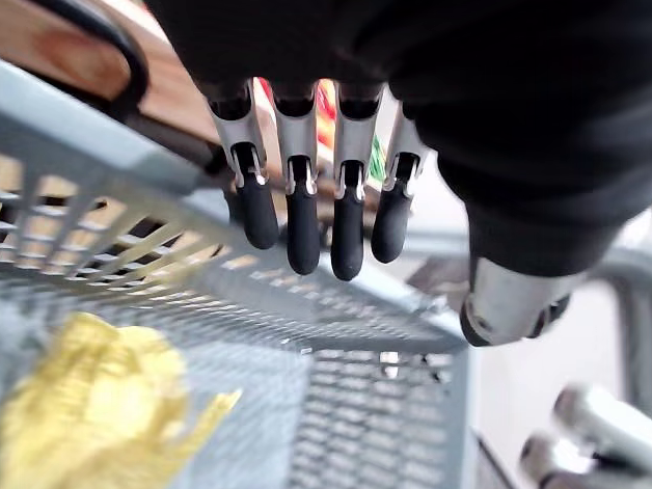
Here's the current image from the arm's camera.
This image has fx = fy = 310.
Comparing the surface at (306, 206) and the surface at (65, 253), the smaller distance from the camera belongs to the surface at (306, 206).
The surface at (268, 266) has a depth from the camera of 17.5 centimetres.
Subtracting the depth of the surface at (642, 136) from that of the surface at (207, 186) gives 6.0 centimetres.
The estimated depth of the surface at (517, 315) from the camera is 13.3 centimetres.
The surface at (65, 253) lies at a distance from the surface at (268, 266) of about 10.7 centimetres.
The depth of the surface at (615, 238) is 9.0 centimetres.
